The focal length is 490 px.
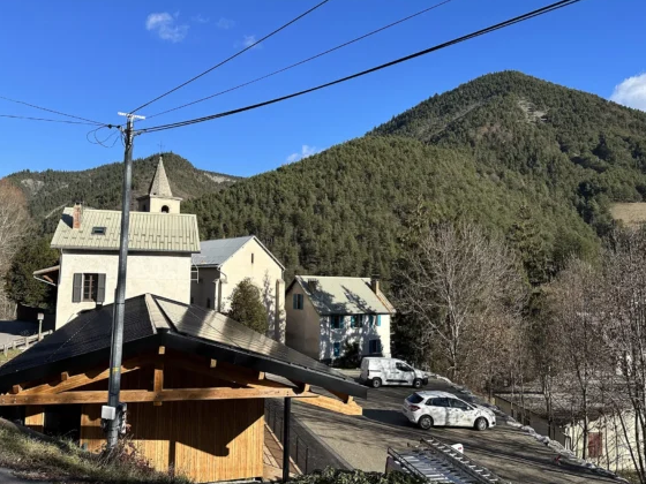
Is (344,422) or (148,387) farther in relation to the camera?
(344,422)

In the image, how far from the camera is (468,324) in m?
32.2

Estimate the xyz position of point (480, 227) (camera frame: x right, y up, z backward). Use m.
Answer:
(12.48, 1.15, -39.51)

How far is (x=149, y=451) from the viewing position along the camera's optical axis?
1038cm

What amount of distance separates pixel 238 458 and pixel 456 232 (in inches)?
1128

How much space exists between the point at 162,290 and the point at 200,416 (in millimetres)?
19347

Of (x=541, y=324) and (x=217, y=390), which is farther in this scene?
(x=541, y=324)

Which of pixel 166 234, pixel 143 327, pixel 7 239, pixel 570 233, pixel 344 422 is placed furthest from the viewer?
pixel 570 233

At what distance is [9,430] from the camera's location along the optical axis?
29.8 ft

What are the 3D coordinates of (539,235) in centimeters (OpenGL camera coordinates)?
(2456, 73, -5678)

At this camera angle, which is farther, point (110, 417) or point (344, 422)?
point (344, 422)

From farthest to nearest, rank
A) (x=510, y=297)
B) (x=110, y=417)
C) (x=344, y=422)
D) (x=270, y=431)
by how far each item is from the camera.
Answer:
(x=510, y=297)
(x=344, y=422)
(x=270, y=431)
(x=110, y=417)

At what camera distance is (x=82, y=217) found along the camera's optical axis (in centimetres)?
2994

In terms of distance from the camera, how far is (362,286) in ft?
142

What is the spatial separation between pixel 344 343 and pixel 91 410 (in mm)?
29405

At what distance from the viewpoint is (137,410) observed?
34.2 feet

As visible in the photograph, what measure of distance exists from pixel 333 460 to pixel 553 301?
99.3ft

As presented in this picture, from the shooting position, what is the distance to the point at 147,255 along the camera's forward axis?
94.5ft

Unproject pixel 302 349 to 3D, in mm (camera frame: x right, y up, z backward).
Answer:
(-1673, -8881, -40863)

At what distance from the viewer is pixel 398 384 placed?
27.5m

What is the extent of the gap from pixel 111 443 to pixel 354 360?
31.0 meters

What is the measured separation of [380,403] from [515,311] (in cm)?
1675

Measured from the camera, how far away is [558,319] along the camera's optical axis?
27173 mm
